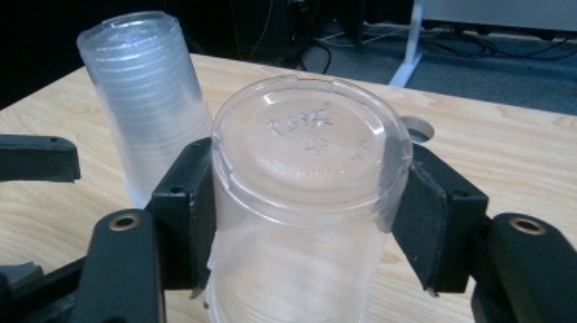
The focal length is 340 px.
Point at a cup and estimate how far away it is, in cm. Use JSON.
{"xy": [313, 149], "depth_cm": 8.3}
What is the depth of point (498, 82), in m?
1.495
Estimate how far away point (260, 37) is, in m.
1.577
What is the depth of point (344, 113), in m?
0.091
